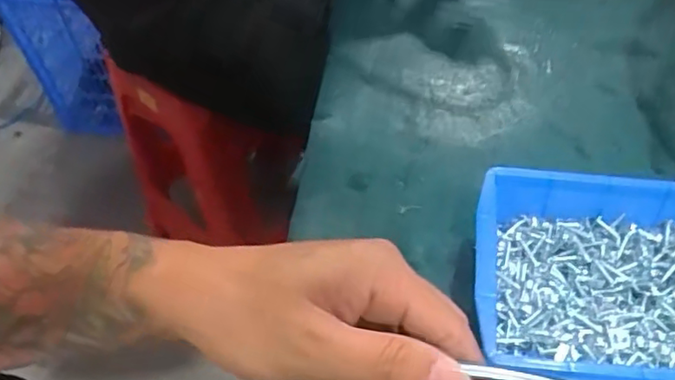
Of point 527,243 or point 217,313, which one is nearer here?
point 217,313

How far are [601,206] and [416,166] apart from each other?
0.15m

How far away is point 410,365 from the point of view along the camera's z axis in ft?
0.79

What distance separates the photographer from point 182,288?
0.894 feet

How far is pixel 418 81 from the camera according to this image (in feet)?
1.73

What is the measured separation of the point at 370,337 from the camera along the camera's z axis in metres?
0.25

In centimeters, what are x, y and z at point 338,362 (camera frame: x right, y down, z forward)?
(0.1, 6.8, 24.1)

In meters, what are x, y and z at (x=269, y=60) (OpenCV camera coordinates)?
(-0.078, -0.150, 0.723)

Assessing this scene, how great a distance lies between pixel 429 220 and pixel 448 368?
0.20m

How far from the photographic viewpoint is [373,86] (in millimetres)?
532

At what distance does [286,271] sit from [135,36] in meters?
0.63

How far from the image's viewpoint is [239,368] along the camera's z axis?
255 millimetres

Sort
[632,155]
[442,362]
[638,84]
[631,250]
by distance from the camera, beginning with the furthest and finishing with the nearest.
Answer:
1. [638,84]
2. [632,155]
3. [631,250]
4. [442,362]

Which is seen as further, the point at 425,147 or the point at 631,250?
the point at 425,147

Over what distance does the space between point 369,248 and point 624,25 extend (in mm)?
453

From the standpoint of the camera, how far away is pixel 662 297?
1.176 ft

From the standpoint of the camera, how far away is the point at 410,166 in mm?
480

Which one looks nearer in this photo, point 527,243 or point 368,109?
point 527,243

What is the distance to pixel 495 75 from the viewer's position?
54.2 centimetres

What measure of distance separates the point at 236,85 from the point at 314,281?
0.57m

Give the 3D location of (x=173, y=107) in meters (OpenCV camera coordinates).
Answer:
(-0.245, -0.124, 0.954)

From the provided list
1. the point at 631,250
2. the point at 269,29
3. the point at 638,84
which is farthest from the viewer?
the point at 269,29

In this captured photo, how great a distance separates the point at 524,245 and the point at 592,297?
52 millimetres
